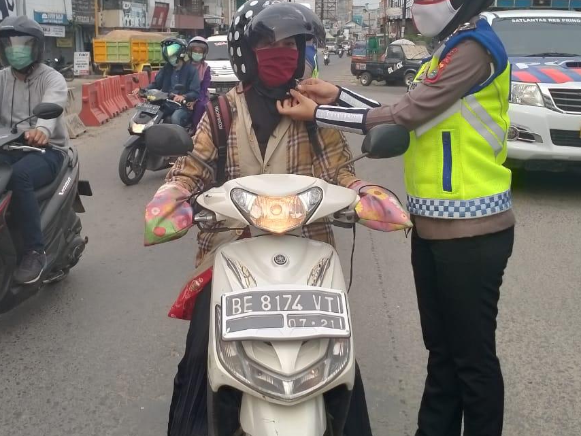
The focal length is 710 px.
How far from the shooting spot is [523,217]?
7.01 meters

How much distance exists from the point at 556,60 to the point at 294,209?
6.53 m

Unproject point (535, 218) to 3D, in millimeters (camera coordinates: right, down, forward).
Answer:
(2333, -8, 6992)

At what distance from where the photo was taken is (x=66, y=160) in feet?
15.6

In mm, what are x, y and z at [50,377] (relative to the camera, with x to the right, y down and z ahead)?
(-1247, 829, 3647)

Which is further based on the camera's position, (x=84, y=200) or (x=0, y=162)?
(x=84, y=200)

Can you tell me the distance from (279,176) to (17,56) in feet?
9.26

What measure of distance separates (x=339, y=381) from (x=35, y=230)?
2776mm

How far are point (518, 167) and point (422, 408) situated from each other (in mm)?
5475

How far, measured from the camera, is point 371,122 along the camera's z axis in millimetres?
2475

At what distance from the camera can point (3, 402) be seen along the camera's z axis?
3.39m

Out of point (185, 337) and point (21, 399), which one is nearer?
point (21, 399)

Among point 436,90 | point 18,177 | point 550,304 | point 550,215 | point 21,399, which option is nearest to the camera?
point 436,90

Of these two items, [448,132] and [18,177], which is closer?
[448,132]

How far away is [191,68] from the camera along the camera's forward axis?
9.29 m

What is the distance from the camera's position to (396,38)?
47.6 meters

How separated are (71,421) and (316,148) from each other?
171 centimetres

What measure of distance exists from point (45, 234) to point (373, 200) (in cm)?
275

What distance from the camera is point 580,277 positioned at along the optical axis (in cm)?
532

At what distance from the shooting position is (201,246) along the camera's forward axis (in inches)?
106

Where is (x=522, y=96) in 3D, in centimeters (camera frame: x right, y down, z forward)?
(237, -125, 742)

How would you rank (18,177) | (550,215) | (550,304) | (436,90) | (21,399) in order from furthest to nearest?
(550,215)
(550,304)
(18,177)
(21,399)
(436,90)

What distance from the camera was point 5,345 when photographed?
4.07 m
